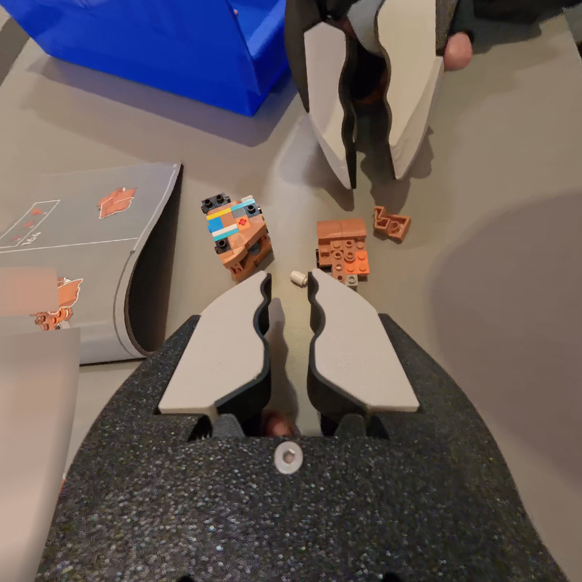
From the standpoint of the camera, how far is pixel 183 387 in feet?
0.22

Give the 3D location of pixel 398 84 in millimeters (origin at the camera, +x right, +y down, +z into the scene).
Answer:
(57, -110, 130)

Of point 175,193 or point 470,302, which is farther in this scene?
point 175,193

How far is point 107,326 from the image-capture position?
132mm

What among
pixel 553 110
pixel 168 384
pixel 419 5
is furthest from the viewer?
pixel 553 110

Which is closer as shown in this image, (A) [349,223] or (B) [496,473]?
(B) [496,473]

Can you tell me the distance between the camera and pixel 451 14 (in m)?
0.11

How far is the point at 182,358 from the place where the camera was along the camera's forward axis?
3.02 inches

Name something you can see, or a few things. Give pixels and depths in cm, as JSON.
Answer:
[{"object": "grey bench", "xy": [472, 315], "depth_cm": 15.5}]

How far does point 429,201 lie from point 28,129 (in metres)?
0.38

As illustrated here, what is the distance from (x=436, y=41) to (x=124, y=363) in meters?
0.24

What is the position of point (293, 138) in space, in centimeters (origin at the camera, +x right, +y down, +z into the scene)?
(0.2, -13.2, 21.1)

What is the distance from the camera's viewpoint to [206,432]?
0.06 metres

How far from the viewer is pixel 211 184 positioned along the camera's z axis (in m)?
0.20

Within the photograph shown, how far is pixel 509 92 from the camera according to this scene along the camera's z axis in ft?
0.68

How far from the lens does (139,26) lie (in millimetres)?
183

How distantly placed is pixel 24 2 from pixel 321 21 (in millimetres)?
279

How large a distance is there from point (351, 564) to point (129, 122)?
0.32 m
